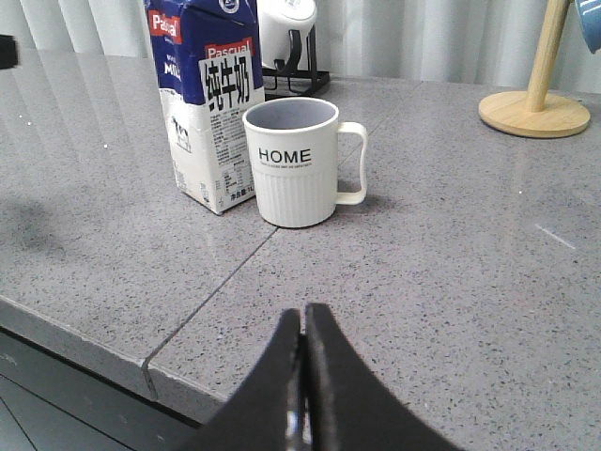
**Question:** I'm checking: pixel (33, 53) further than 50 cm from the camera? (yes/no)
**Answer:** Yes

